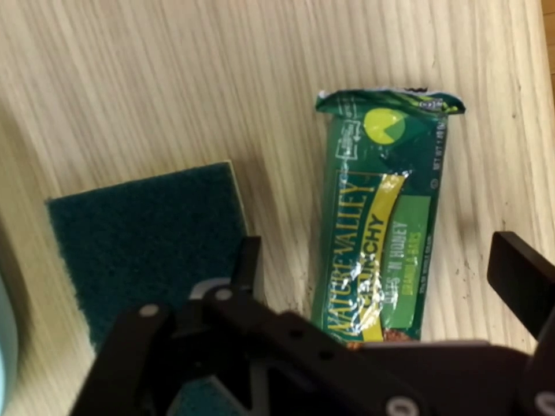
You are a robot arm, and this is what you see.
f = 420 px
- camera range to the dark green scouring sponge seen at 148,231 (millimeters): 163
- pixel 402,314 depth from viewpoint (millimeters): 163
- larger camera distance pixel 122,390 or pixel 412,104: pixel 412,104
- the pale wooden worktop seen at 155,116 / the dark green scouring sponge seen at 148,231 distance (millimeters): 46
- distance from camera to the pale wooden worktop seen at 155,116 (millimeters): 169
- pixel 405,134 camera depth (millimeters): 148
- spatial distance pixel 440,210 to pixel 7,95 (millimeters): 180
